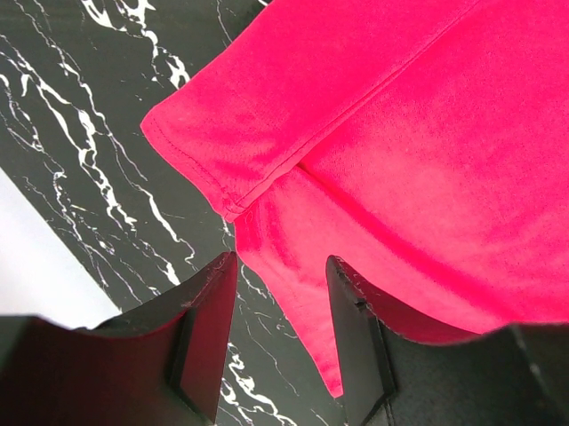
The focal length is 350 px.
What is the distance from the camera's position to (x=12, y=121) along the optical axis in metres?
0.322

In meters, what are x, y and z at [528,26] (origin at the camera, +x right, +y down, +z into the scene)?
(0.126, -0.098, 0.177)

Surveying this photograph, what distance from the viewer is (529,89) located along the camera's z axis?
190 millimetres

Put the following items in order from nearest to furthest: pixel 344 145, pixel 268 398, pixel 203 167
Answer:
pixel 344 145, pixel 203 167, pixel 268 398

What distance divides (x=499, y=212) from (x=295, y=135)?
0.468 ft

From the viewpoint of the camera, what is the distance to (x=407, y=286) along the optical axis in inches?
10.74

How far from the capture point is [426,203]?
0.239 meters

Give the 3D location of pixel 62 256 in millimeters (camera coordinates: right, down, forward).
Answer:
(-257, 46, 395)

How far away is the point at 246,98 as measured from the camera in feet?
0.772

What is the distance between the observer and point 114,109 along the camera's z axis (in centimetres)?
28.2

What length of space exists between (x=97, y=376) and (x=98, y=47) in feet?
0.937

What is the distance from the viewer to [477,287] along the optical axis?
0.831 feet

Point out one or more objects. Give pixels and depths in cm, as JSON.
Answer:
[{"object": "black marbled table", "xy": [70, 133], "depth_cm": 30.7}]

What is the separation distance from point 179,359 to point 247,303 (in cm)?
27.1

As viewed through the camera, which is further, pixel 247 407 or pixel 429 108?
pixel 247 407

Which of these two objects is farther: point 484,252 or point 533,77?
point 484,252

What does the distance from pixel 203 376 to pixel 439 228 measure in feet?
0.665

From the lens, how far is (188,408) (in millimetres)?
81
